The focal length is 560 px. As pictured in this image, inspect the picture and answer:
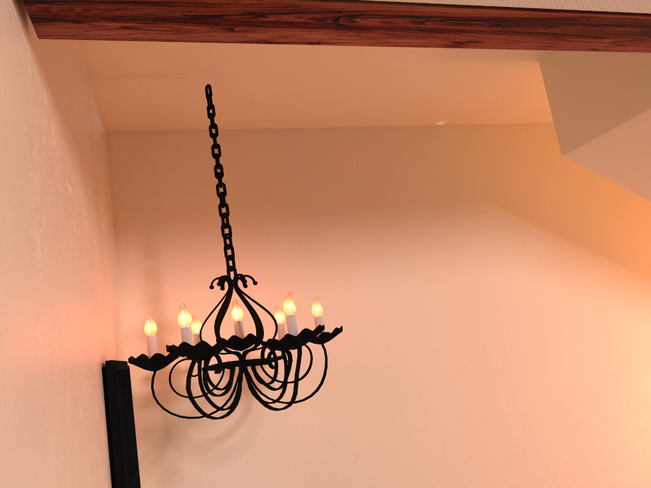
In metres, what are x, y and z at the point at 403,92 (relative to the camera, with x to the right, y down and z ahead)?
(0.29, -0.66, 2.12)

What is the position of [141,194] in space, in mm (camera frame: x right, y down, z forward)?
(-684, -267, 2094)

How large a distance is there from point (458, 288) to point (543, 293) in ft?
1.33

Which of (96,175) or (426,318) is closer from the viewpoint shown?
(96,175)

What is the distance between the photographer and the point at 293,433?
207 cm

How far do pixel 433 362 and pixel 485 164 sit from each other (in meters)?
0.92

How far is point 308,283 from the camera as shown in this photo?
2.18 metres

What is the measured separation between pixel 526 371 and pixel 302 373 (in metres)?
0.95

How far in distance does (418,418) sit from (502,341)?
1.61 feet

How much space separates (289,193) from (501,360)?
111 cm

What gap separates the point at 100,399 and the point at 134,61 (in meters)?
1.00

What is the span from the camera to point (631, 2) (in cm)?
105

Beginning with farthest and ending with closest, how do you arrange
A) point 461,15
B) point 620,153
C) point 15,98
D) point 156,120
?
point 156,120
point 620,153
point 461,15
point 15,98

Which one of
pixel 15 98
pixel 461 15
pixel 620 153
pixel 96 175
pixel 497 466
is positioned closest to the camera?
pixel 15 98

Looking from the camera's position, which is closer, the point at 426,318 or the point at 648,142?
the point at 648,142

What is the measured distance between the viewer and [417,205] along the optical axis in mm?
2373

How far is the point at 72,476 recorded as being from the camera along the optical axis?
2.85ft

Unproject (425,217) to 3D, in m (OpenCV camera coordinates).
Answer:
(0.42, -0.21, 2.37)

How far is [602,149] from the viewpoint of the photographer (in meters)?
1.82

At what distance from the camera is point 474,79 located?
2089 millimetres

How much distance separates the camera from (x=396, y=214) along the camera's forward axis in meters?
2.34

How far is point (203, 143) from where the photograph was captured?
7.23 feet
